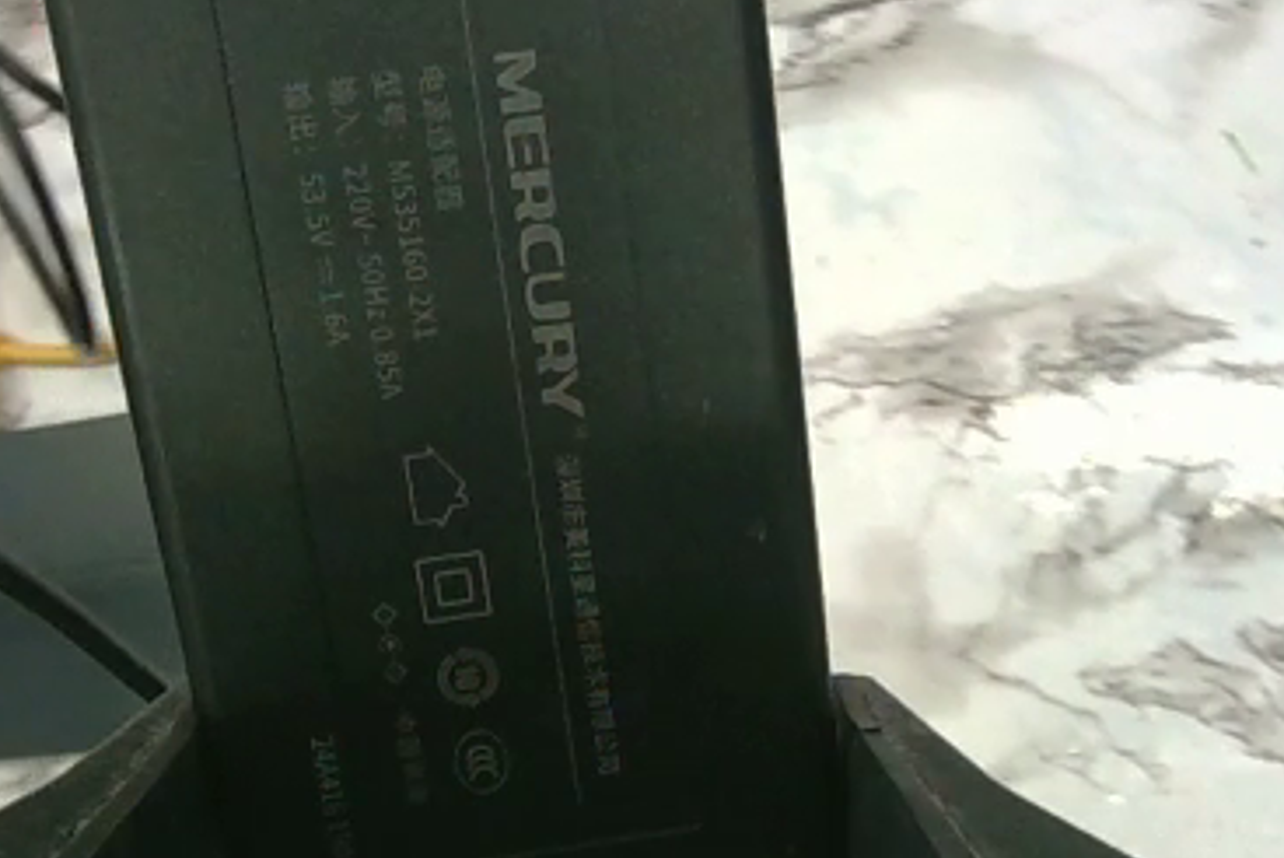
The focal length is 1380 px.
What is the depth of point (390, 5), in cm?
10.9
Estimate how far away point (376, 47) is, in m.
0.109
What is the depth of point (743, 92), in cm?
11.3
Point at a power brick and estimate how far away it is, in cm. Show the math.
Position in the image: (453, 316)
Edge pixels: (144, 465), (800, 382)
Span in pixels = √((800 - 144)² + (465 - 382)²) = 661 px
Physical span ≈ 5.7 cm
Distance = focal length × physical span / span in pixels = 1380 × 5.7 / 661 = 11.9 cm
